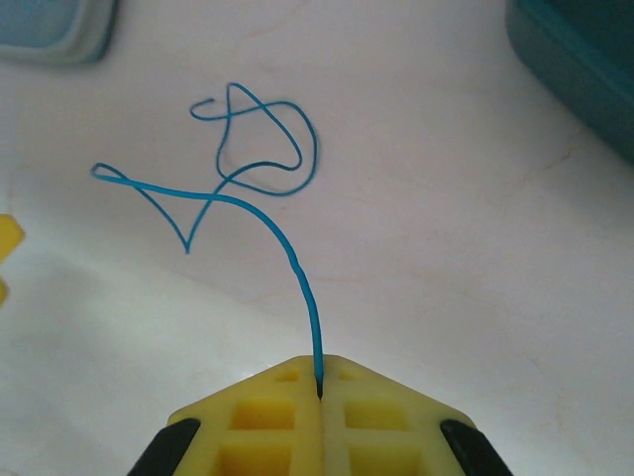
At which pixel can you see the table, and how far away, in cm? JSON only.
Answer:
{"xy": [475, 248], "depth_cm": 19.0}

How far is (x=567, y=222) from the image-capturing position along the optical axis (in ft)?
0.580

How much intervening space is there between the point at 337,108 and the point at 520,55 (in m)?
0.091

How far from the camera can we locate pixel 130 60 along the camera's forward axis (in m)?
0.264

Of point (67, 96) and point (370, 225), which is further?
point (67, 96)

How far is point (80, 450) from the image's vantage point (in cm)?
27.1

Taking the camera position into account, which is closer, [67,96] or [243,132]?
[243,132]

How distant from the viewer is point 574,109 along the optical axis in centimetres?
16.7

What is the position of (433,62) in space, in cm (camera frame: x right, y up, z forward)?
(6.1, 9.0, 19.8)

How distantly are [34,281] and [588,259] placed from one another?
356mm

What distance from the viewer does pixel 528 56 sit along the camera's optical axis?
0.540ft

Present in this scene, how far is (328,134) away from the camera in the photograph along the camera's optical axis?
21.6 centimetres

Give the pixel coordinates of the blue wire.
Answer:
[308, 297]

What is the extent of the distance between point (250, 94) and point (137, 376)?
19.6 cm

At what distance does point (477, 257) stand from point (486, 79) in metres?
0.087

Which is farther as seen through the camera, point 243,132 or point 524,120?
point 243,132

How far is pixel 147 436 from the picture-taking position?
0.829ft

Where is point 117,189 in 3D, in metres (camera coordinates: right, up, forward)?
(-0.136, 0.033, 0.266)

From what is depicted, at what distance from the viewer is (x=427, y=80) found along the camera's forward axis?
0.199 metres
